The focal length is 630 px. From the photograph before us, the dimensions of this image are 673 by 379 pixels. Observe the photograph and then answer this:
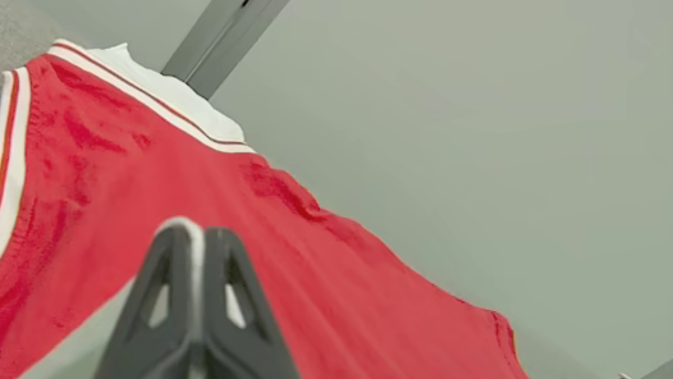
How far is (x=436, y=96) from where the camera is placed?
2.839 feet

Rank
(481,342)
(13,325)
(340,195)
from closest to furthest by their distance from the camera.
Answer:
(13,325), (481,342), (340,195)

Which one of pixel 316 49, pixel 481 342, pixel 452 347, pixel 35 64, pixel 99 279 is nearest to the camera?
pixel 99 279

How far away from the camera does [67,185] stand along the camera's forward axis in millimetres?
266

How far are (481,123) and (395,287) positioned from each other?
48.3 centimetres

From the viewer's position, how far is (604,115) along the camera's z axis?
3.066 ft

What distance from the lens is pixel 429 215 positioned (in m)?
0.97

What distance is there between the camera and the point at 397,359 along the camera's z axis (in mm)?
383

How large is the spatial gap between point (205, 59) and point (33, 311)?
609 millimetres

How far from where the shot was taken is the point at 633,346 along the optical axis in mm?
1200

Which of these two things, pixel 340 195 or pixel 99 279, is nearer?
pixel 99 279

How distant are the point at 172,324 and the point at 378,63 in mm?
769

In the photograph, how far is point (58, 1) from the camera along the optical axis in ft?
2.27

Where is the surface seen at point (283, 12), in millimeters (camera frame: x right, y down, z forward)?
(-63, -213, 762)

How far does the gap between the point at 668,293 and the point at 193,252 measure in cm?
119.3

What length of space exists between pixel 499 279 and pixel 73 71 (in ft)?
2.79

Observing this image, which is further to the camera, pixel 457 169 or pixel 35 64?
pixel 457 169

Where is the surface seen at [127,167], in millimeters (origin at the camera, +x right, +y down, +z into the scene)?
(-105, -12, 306)

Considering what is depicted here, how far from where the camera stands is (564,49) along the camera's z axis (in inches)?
34.27

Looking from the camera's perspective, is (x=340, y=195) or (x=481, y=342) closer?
(x=481, y=342)

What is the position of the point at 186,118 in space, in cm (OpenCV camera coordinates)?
(-9.7, -4.8, 40.2)

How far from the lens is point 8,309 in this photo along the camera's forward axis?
0.19 metres

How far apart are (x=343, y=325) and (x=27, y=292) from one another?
0.19m
